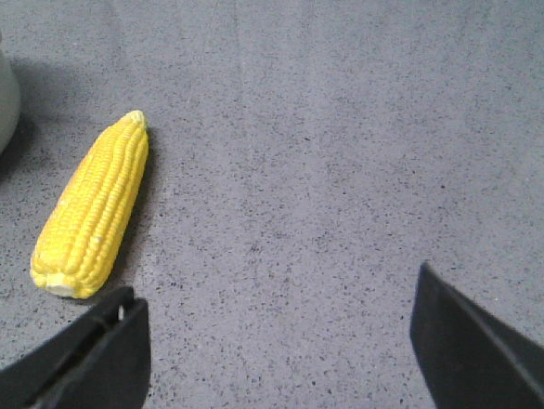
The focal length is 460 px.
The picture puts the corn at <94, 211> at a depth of 0.313 metres.
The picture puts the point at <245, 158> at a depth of 0.410 metres.
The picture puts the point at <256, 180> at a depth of 0.392 metres.
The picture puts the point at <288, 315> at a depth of 0.309 metres.
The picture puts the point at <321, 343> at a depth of 0.296 metres.
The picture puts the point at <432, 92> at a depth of 0.475 metres.
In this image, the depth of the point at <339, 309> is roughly 0.312 metres.
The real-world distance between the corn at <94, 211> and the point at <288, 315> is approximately 0.149 metres.
